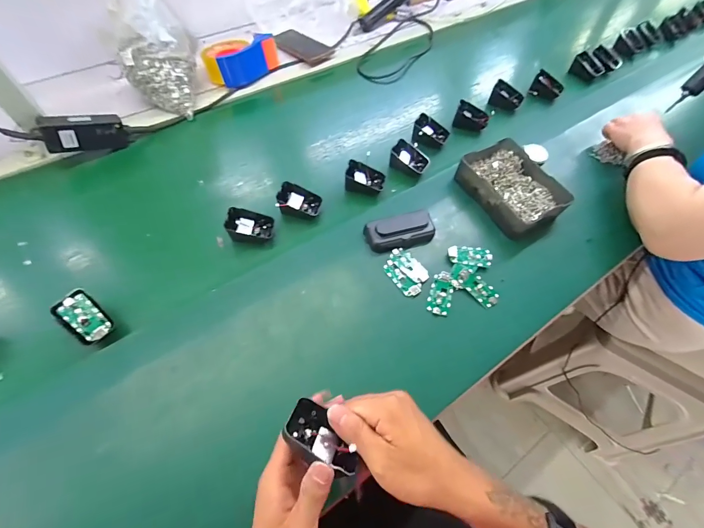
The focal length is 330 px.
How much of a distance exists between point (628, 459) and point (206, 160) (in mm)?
1428

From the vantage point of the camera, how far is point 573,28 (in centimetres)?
130.9

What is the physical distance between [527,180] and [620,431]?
3.439 ft

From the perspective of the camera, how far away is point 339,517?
57.2 centimetres

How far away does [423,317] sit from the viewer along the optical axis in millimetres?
455

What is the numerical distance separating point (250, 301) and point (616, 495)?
120.2 centimetres

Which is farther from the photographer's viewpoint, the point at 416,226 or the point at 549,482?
the point at 549,482

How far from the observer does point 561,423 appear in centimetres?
102.7

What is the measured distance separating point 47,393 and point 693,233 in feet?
2.84

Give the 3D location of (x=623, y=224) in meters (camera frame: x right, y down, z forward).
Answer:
(0.452, -0.066, 0.546)

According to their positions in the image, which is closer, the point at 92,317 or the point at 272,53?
the point at 92,317

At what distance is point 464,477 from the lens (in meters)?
0.26

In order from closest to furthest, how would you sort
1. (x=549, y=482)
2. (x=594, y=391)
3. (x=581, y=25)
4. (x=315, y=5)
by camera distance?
(x=315, y=5)
(x=549, y=482)
(x=594, y=391)
(x=581, y=25)

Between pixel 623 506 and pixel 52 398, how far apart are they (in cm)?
137.0

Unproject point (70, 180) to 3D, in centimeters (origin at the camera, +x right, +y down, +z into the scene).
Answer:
(-54.7, -16.2, 63.9)

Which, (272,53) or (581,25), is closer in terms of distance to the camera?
(272,53)

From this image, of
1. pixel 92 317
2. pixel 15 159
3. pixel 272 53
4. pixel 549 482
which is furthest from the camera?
pixel 549 482

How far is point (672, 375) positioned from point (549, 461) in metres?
0.50

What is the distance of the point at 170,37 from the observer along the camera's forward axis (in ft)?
1.86

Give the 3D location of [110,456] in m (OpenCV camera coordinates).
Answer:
(-0.315, 0.252, 0.430)

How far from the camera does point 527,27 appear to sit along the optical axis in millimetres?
1238

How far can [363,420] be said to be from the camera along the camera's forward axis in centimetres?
28.5

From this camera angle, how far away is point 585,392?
1.13 m
